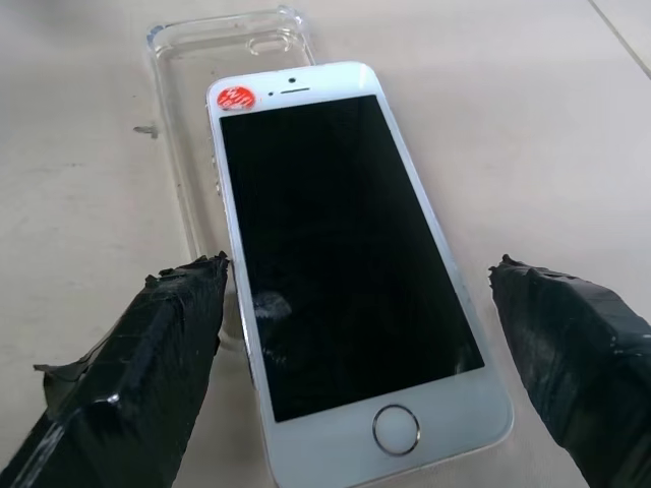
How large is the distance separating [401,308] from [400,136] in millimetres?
57

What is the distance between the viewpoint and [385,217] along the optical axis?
0.374 ft

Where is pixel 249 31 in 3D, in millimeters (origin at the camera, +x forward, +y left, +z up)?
(155, 27, 83)

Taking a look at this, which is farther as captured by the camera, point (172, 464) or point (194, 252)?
point (194, 252)

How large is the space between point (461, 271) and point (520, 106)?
0.254 feet

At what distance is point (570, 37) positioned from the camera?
0.173 metres

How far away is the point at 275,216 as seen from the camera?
0.364ft

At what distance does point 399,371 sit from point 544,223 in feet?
0.241

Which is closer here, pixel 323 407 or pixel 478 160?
pixel 323 407

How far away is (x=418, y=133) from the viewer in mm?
140

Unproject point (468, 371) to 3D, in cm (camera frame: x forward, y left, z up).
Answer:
(9.5, -3.5, -3.1)

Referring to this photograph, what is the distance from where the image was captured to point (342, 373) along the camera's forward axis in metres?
0.093

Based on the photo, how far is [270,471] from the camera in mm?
83

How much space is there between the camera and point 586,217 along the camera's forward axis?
13.0 centimetres

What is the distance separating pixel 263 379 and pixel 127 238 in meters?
0.061

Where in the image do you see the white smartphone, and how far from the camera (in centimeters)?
(347, 259), 10.7 centimeters

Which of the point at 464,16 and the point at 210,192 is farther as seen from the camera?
the point at 464,16

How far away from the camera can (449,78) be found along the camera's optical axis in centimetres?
15.4
